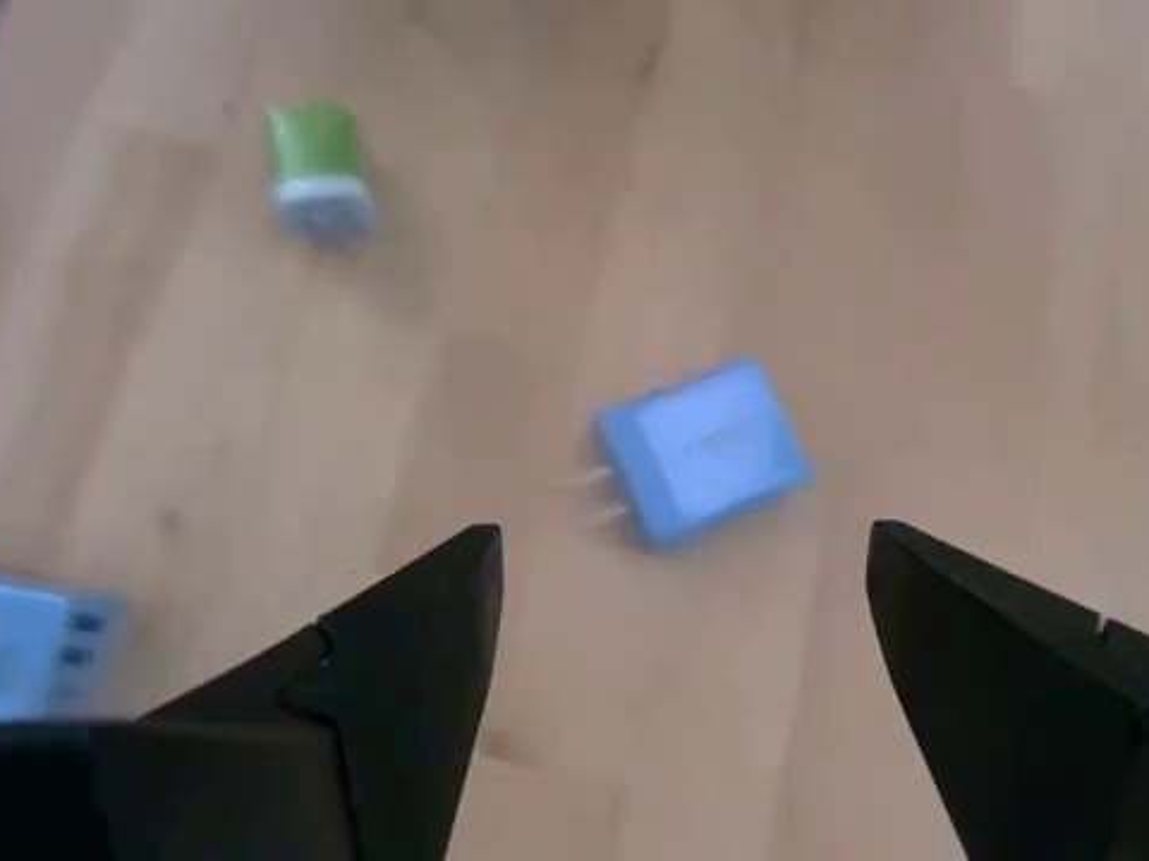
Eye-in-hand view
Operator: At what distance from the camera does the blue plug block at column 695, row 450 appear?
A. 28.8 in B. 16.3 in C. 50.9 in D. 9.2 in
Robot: D.
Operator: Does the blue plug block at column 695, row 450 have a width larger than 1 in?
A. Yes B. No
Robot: A.
